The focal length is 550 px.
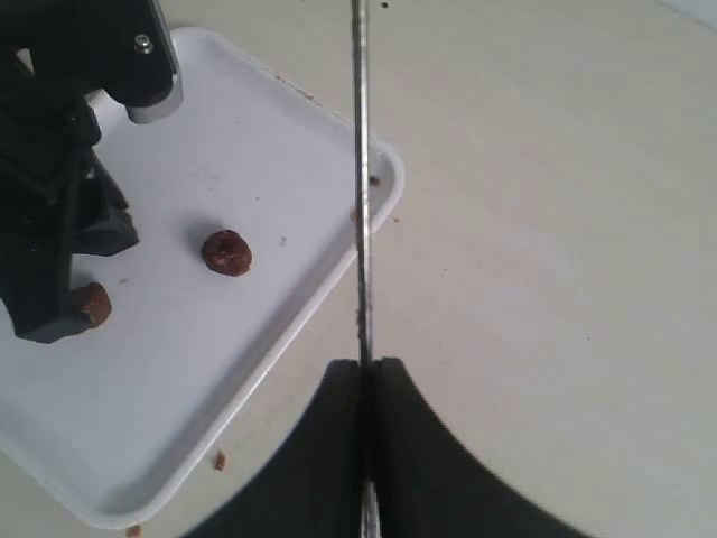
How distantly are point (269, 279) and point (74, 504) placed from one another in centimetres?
14.8

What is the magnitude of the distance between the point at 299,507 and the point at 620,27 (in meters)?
0.411

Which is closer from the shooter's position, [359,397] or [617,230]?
[359,397]

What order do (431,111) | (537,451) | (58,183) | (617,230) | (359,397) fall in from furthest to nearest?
(431,111), (617,230), (537,451), (58,183), (359,397)

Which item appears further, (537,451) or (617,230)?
(617,230)

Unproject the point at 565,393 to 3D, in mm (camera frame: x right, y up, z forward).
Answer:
(115, -80, 306)

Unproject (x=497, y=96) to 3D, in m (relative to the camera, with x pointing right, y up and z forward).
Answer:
(0.093, 0.099, 0.364)

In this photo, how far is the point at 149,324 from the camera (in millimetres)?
310

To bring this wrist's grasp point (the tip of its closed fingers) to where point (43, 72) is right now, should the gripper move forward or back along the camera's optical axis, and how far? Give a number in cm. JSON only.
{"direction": "forward", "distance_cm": 7.7}

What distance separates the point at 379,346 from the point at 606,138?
0.653 ft

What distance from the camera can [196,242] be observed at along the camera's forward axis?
32.6 cm

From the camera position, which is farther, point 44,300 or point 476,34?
point 476,34

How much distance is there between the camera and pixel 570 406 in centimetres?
30.4

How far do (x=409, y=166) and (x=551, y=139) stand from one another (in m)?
0.094

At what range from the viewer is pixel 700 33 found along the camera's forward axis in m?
0.383

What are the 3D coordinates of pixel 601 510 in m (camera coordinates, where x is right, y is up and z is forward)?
(0.127, -0.136, 0.288)

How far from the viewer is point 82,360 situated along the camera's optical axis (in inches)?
11.92

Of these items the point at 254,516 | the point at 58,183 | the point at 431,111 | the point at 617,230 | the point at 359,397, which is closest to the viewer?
the point at 254,516

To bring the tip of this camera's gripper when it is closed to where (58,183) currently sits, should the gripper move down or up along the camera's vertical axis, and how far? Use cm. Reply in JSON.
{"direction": "up", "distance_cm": 5.8}

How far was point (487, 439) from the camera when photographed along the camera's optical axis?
297 millimetres

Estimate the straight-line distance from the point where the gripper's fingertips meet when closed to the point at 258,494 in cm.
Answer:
5.3

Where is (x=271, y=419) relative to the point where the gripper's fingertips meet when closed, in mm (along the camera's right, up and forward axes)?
(-47, -59, 178)

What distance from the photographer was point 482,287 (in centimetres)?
32.3

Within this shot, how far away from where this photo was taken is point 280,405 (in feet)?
0.985

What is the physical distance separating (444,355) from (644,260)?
0.442 ft

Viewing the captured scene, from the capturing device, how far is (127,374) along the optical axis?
301 millimetres

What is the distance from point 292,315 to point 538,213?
161 mm
